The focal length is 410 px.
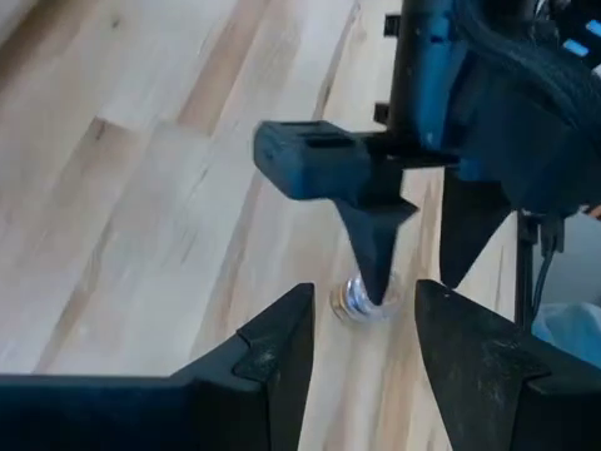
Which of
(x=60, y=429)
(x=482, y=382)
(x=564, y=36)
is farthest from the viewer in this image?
(x=564, y=36)

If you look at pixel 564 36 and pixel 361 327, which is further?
pixel 564 36

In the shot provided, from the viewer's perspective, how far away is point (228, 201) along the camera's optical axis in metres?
0.335

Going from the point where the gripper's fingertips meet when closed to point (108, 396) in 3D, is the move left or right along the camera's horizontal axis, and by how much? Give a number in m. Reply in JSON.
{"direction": "left", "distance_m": 0.033}

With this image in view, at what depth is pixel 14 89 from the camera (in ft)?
1.033

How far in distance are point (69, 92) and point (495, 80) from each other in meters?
0.313

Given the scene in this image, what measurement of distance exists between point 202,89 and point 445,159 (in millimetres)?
249

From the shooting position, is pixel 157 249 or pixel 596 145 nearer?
pixel 596 145

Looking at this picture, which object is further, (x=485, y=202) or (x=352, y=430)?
(x=352, y=430)

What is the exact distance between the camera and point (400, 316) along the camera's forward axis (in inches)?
13.54

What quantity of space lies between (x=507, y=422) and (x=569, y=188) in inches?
4.35

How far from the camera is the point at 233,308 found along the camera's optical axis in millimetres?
307

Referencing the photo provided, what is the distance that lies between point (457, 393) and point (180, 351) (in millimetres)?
245

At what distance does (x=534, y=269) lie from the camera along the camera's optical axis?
0.401 meters

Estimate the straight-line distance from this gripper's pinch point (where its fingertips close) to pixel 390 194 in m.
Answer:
0.082

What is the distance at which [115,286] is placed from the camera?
11.39 inches

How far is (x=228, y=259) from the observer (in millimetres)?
318

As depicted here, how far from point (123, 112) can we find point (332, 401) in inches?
11.06

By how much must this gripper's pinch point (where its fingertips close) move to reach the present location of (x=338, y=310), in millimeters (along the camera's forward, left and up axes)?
(222, -15, -49)

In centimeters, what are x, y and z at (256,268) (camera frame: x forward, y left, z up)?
(32.2, 3.4, -3.4)

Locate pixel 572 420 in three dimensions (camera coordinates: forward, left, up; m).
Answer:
(0.045, -0.032, -0.023)

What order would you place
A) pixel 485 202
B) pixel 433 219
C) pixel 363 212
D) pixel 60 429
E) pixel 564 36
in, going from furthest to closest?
pixel 564 36 > pixel 433 219 > pixel 485 202 > pixel 363 212 > pixel 60 429

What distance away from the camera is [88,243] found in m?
0.294

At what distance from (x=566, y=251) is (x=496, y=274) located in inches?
55.62

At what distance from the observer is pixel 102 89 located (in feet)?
1.099

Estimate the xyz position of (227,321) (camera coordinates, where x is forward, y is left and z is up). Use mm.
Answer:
(303, 54, -71)

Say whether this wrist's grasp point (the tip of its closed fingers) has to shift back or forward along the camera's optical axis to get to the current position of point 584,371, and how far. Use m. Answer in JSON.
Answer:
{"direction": "back", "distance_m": 0.051}
